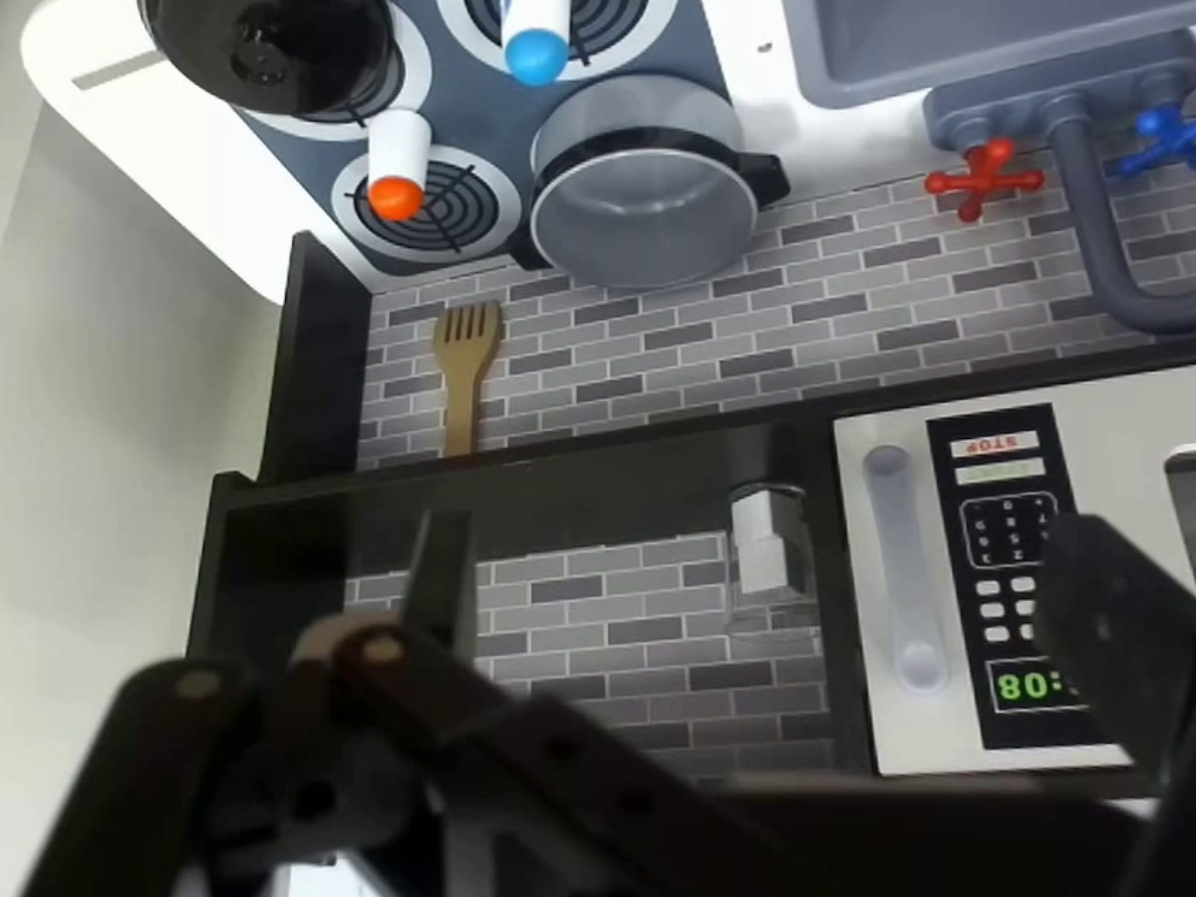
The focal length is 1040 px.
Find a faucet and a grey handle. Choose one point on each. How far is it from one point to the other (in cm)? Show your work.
Faucet: pixel (1050, 98), depth ~ 53.9 cm
Grey handle: pixel (917, 651), depth ~ 39.4 cm
Difference in the image plane ~ 28.1 cm
Depth difference = 53.9 - 39.4 = 14.5 cm
Total distance = sqrt(difference in the image plane**2 + depth difference**2) = sqrt(28.1**2 + 14.5**2) = 31.6 cm
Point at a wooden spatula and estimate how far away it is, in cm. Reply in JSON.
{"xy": [471, 322], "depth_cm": 70.1}
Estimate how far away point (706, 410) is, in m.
0.621
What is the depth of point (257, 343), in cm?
110.1
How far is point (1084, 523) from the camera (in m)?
0.151
